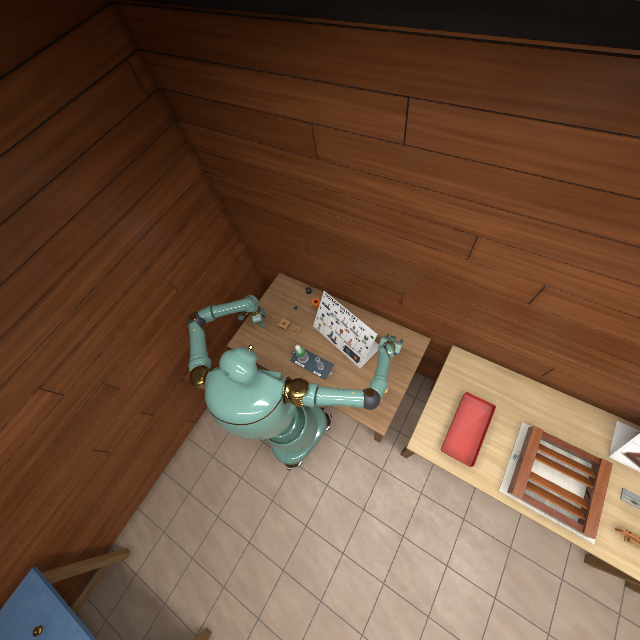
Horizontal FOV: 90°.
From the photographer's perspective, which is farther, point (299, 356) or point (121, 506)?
point (121, 506)

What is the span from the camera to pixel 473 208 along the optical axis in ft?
3.448

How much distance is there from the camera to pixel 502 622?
6.244 feet

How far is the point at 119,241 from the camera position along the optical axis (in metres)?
1.495

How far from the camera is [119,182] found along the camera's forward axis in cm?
138.9

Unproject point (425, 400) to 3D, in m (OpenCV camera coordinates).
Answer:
(0.835, 0.637, 2.523)

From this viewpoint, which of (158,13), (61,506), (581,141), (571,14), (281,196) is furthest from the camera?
(61,506)

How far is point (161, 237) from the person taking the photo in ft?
5.513

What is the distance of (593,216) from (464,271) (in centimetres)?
48.1

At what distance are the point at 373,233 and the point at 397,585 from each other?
2.200m

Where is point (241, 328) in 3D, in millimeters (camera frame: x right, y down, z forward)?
(-536, 58, 2176)

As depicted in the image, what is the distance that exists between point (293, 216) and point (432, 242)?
0.732 meters

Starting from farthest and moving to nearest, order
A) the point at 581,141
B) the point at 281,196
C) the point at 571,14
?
the point at 281,196 → the point at 581,141 → the point at 571,14

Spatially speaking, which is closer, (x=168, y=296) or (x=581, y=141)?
(x=581, y=141)

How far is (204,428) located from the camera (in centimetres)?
268.1

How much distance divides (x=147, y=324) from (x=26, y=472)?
893 millimetres

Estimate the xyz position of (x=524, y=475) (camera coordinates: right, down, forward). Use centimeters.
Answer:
(94.9, 72.2, 147.9)

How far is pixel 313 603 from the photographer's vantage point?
2070 mm

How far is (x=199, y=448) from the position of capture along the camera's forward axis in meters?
2.614

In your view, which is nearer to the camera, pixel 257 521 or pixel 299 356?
pixel 299 356

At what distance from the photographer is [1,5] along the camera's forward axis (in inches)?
36.09

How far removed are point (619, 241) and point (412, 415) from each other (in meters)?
1.866

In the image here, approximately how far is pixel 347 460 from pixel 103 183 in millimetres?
2255
